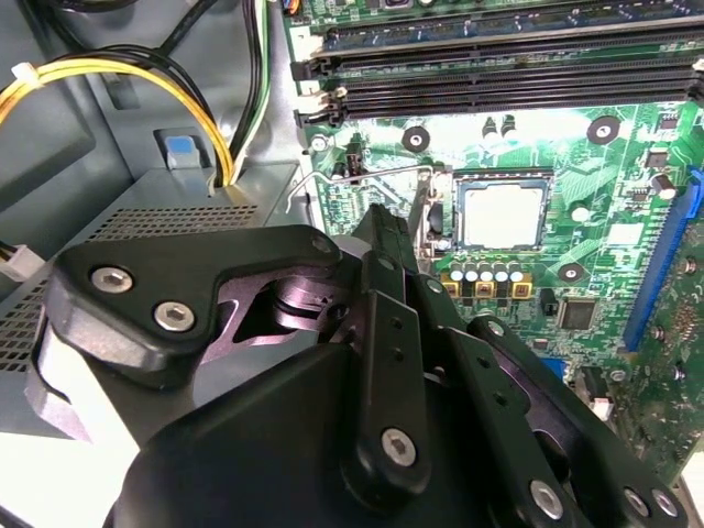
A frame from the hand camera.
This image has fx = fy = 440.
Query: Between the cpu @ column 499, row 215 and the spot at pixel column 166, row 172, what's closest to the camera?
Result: cpu @ column 499, row 215
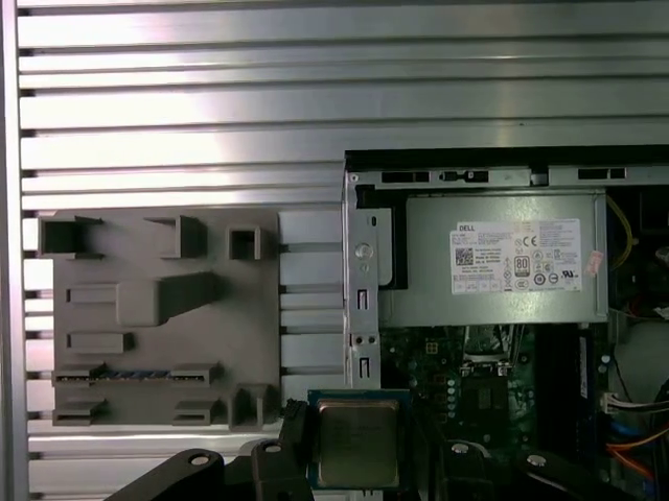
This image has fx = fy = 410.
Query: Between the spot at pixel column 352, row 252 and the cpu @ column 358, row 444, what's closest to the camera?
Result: cpu @ column 358, row 444
